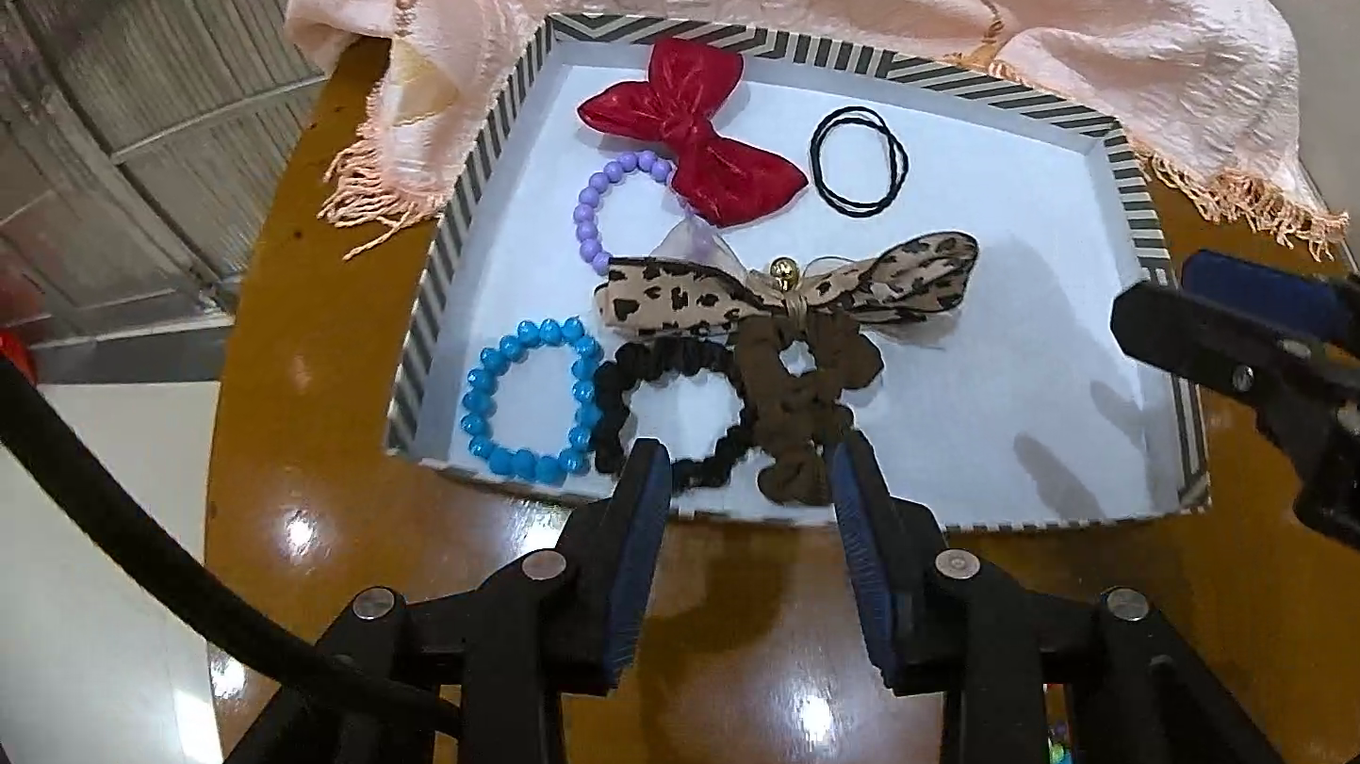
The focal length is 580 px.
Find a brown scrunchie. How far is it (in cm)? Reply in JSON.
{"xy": [798, 415], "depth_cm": 19.5}
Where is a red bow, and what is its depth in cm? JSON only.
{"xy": [735, 182], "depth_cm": 24.9}
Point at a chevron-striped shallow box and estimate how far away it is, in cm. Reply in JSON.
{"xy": [1007, 412], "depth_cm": 23.1}
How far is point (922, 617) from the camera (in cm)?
7.1
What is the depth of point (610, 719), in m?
0.163
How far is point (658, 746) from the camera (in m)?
0.160
